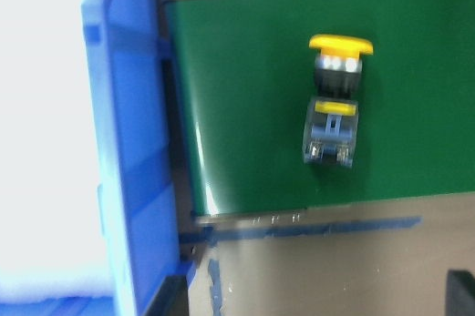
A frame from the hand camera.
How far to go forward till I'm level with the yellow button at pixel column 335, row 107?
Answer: 13.5 centimetres.
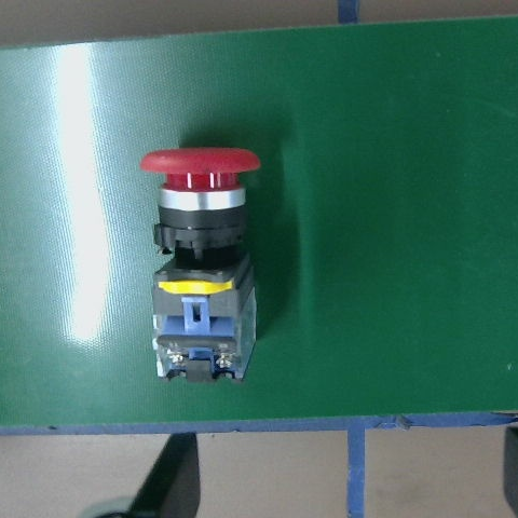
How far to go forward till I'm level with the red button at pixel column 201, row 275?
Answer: 0.6 centimetres.
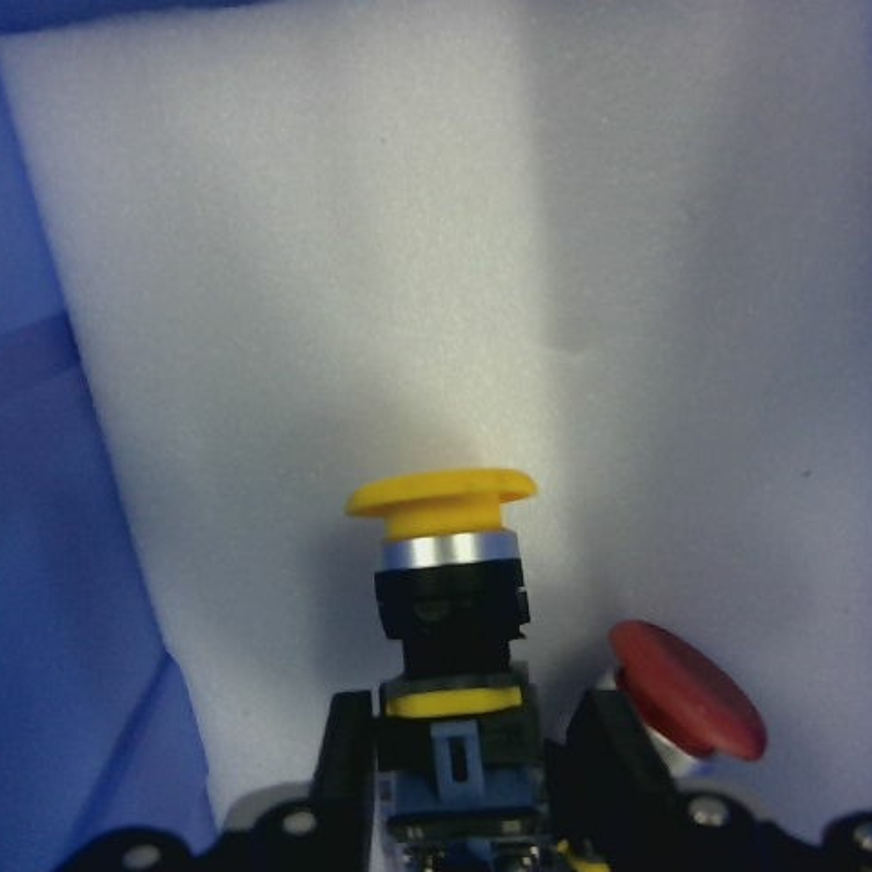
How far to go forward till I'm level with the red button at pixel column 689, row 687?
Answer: 2.0 centimetres.
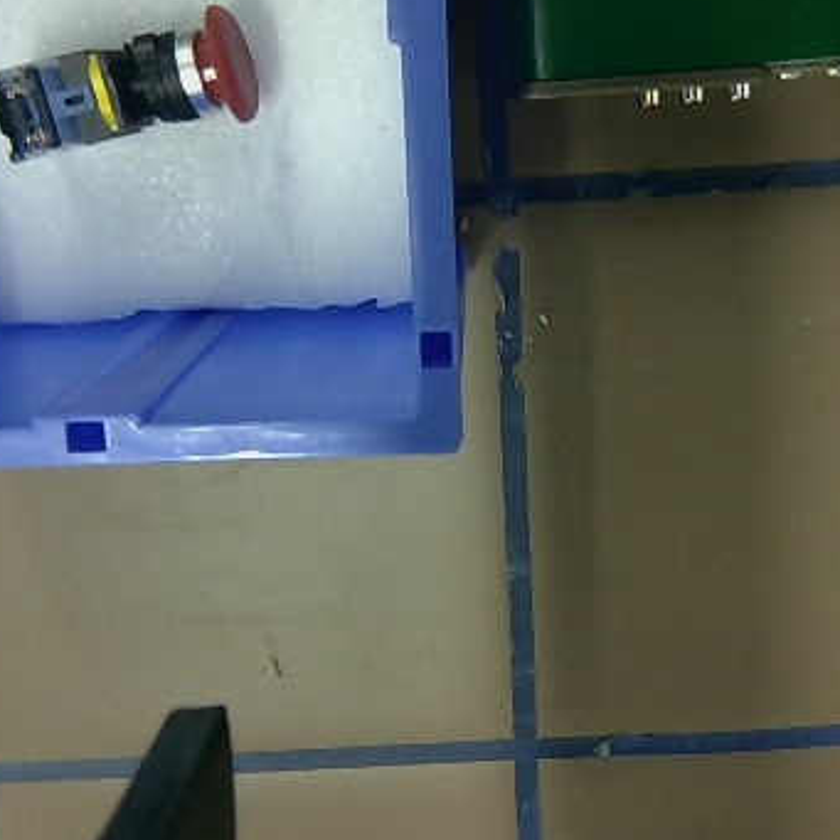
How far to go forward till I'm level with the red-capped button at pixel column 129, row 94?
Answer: 21.6 centimetres.
